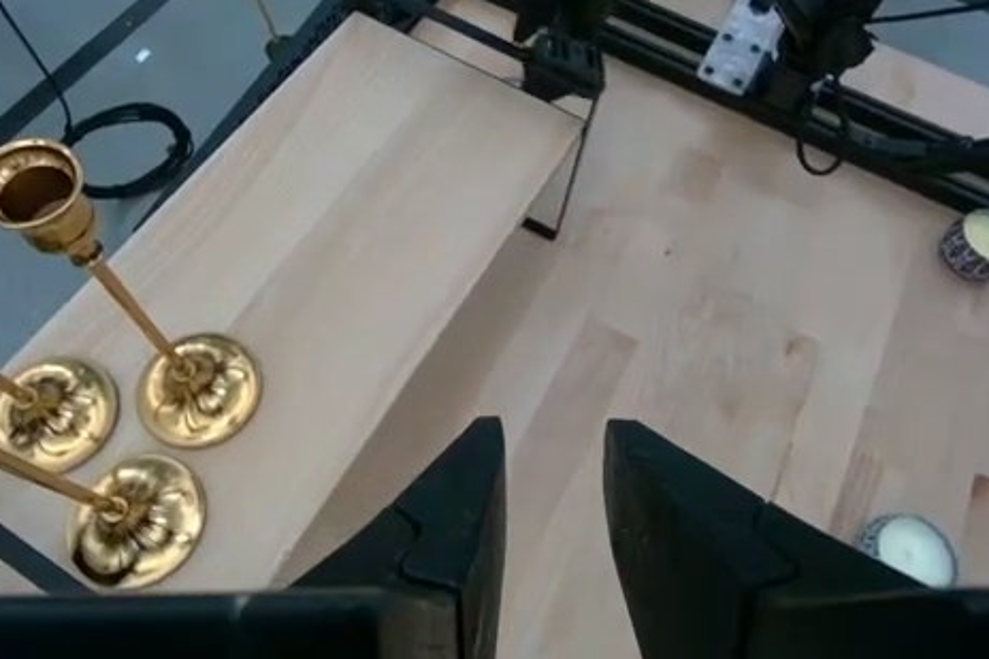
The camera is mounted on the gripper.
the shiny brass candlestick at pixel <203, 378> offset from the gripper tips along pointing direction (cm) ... 24.0
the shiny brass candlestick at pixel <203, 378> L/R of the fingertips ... left
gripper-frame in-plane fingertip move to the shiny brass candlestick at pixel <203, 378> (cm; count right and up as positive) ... -16.2, -10.1
